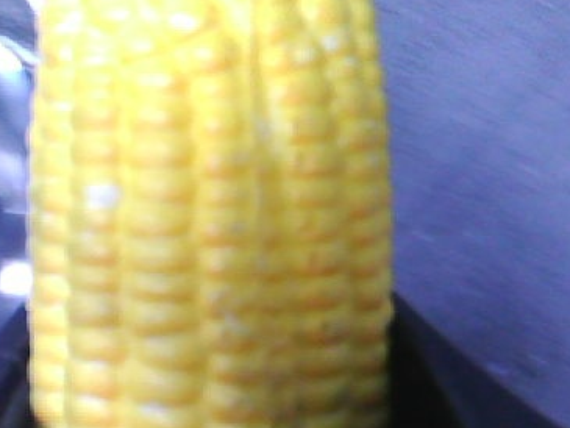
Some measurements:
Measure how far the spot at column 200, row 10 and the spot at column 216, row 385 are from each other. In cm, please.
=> 3.9cm.
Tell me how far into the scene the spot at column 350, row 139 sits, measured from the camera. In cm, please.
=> 8.8cm.
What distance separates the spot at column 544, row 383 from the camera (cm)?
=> 32.6cm.
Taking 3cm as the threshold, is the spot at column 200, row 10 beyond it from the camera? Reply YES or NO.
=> YES.
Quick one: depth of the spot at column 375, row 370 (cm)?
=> 9.0cm.
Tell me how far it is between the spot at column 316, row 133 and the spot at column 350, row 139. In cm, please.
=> 0.5cm.
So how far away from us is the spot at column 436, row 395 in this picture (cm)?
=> 8.3cm.
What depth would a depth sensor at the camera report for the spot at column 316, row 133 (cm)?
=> 8.5cm.
